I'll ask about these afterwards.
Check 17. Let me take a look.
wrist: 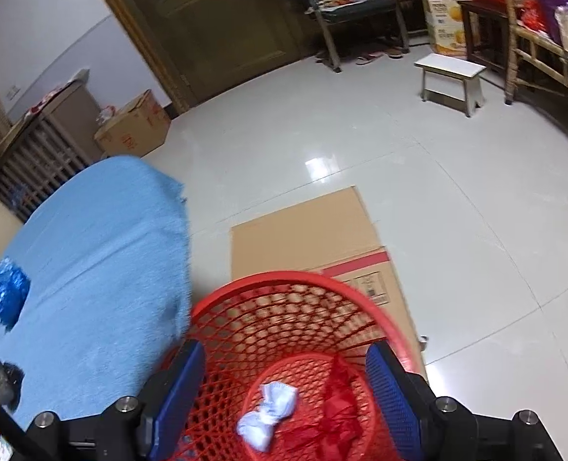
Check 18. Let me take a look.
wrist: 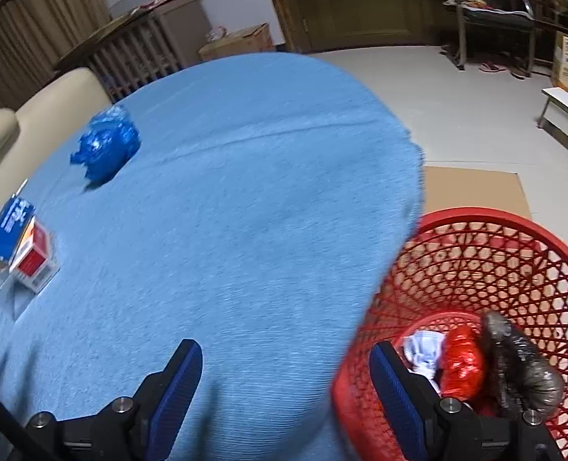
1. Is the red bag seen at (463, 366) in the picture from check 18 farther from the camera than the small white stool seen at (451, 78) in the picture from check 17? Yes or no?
no
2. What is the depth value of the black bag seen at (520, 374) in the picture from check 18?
16.8 centimetres
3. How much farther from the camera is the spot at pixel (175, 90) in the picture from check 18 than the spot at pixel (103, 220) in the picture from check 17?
13.9 centimetres
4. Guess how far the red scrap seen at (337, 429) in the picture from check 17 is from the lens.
24.7 centimetres
